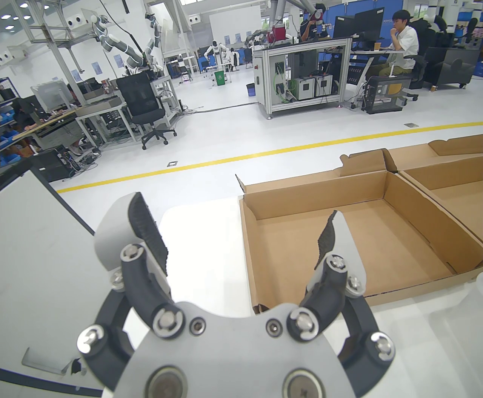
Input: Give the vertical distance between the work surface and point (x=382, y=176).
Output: 3 in
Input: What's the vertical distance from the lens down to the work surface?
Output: 12 in
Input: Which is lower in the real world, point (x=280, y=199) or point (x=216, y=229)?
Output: Point (x=216, y=229)
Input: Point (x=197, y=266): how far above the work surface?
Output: 0 in
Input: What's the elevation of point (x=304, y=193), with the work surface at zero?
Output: 2 in
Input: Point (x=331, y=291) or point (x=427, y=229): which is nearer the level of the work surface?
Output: Point (x=427, y=229)
